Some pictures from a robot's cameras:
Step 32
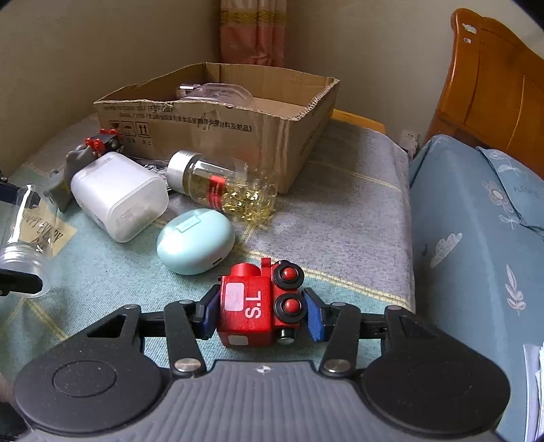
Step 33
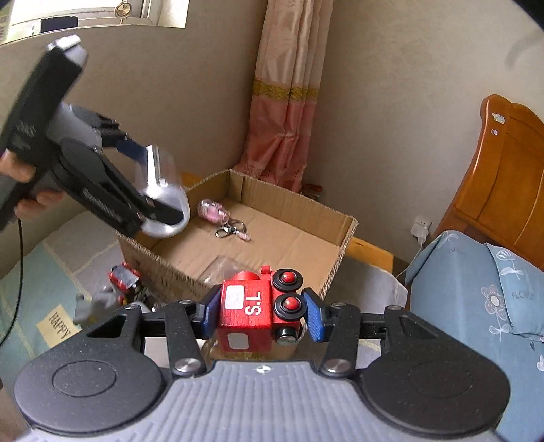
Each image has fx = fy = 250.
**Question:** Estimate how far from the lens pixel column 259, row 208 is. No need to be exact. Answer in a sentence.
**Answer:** The camera is separated from pixel column 259, row 208 by 0.47 metres.

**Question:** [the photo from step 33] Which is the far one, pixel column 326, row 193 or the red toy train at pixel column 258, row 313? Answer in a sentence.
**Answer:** Between pixel column 326, row 193 and the red toy train at pixel column 258, row 313, the object deeper in the scene is pixel column 326, row 193.

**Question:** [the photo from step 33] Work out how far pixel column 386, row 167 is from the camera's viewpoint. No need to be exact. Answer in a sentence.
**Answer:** From where the picture was taken, pixel column 386, row 167 is about 1.04 metres away.

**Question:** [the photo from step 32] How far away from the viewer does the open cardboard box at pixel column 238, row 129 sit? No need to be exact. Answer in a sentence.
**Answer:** Looking through the camera, the open cardboard box at pixel column 238, row 129 is about 0.20 metres away.

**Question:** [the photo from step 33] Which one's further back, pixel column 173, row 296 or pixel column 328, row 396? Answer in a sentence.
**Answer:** Given pixel column 173, row 296 and pixel column 328, row 396, the farther one from the lens is pixel column 173, row 296.

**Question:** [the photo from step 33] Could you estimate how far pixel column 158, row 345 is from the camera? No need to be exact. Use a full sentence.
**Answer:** The camera's distance to pixel column 158, row 345 comes out to 0.25 metres.

